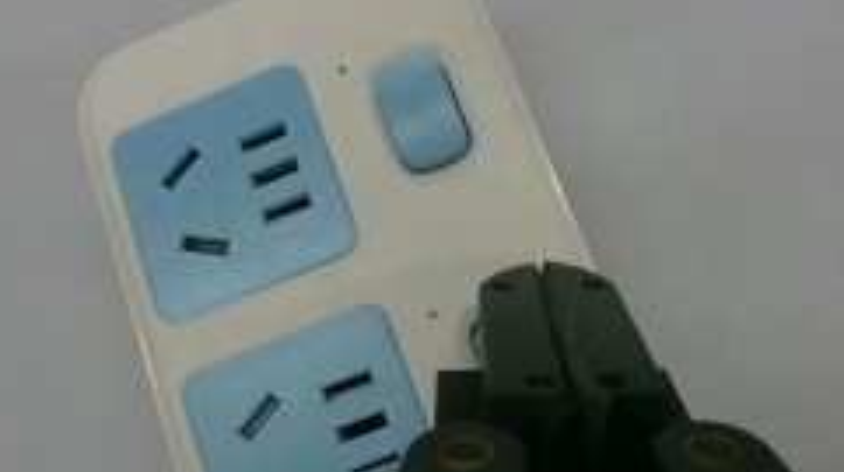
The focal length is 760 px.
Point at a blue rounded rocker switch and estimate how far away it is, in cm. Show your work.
Pixel: (422, 113)
Edge pixels: (401, 56), (441, 164)
Apparent span = √((441 − 401)² + (164 − 56)²) = 115 px
Actual span ≈ 1.9 cm
Depth = focal length × actual span / apparent span = 760 × 1.9 / 115 = 12.6 cm
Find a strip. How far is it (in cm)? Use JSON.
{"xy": [264, 277], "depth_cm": 11.7}
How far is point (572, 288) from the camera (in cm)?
9.2
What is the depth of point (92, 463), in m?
0.147
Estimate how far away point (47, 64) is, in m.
0.163
